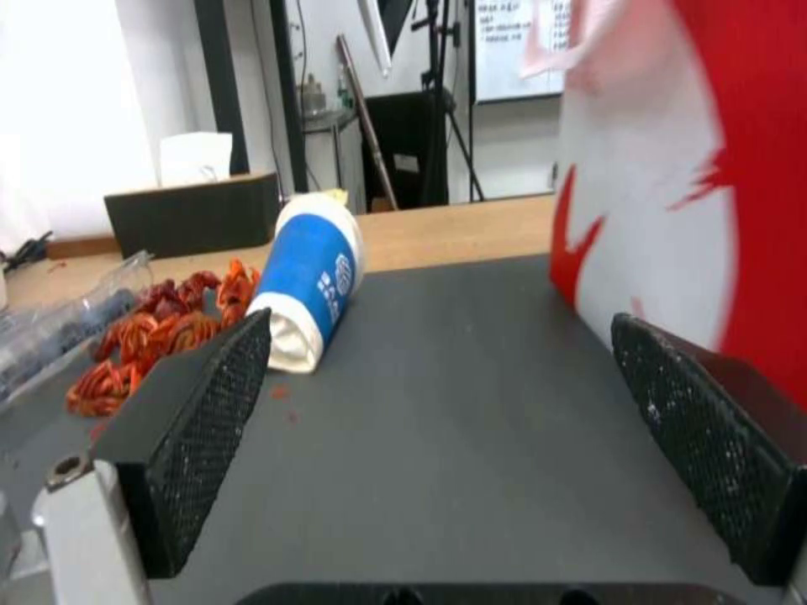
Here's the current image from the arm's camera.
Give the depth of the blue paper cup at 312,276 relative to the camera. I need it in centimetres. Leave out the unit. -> 33.6
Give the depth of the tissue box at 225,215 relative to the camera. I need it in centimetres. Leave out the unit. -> 61.0
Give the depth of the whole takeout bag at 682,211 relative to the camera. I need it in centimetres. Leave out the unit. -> 19.3
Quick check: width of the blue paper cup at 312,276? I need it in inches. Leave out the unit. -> 3.0
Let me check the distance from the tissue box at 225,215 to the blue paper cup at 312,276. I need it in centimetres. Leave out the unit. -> 34.5
